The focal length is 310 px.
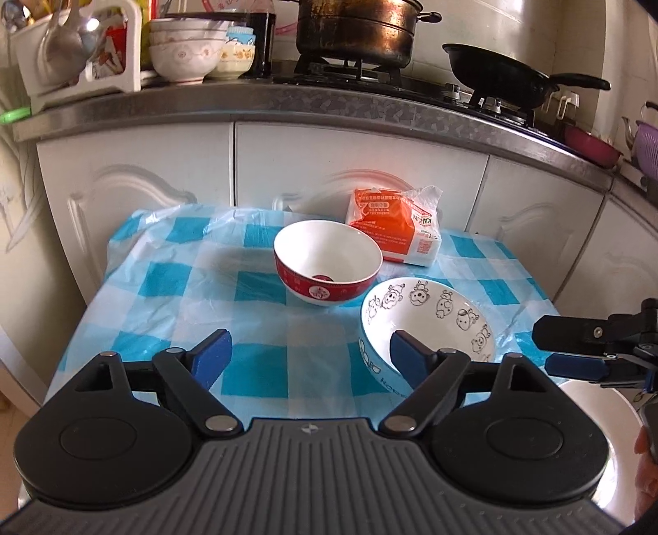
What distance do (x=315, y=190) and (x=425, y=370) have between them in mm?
390

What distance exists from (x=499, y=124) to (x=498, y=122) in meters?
0.011

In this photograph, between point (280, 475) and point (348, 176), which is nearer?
point (280, 475)

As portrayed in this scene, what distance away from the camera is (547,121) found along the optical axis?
28.02 inches

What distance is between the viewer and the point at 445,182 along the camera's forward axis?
1.507ft

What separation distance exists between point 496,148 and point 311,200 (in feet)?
1.027

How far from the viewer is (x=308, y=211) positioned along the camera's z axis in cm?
48.1

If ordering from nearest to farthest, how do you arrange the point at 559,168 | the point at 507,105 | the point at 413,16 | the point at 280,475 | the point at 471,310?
the point at 280,475 → the point at 471,310 → the point at 559,168 → the point at 413,16 → the point at 507,105

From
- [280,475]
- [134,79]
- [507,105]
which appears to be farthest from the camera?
[507,105]

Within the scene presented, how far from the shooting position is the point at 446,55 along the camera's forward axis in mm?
748

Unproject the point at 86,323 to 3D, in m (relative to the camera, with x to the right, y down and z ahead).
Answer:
(-0.230, 0.064, 0.242)

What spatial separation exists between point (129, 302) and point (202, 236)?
0.145m

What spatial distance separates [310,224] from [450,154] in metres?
0.263

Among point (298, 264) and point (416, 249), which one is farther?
point (416, 249)

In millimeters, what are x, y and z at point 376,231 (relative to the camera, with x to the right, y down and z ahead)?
(79, -36, 382)

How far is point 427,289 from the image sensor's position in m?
0.282

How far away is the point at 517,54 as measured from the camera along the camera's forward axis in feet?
2.337

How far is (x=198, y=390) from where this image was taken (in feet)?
0.237

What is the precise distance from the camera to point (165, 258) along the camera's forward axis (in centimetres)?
34.8

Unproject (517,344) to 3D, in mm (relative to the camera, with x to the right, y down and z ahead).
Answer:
(248, 103, 303)

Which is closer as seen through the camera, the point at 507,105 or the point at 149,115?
the point at 149,115

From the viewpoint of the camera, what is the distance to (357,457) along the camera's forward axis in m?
0.050

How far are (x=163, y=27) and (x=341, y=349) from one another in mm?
491
